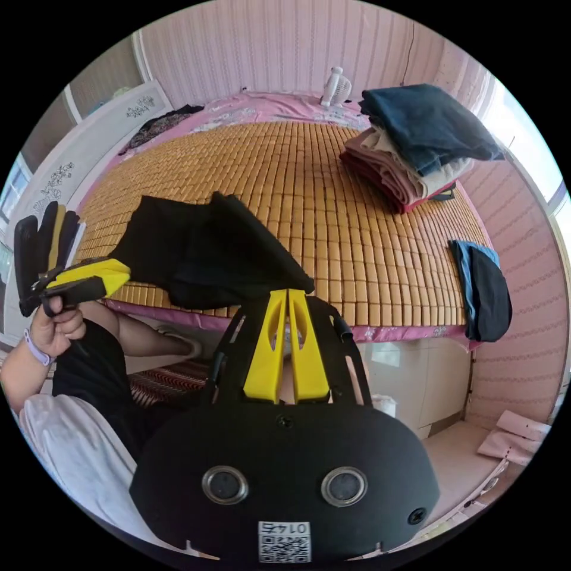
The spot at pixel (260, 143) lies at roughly 46.1 cm from the camera.
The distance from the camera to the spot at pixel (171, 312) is 29.8 cm.
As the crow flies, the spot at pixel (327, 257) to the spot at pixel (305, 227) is 8.2 cm.
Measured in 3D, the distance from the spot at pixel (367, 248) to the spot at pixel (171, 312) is 42.9 cm.
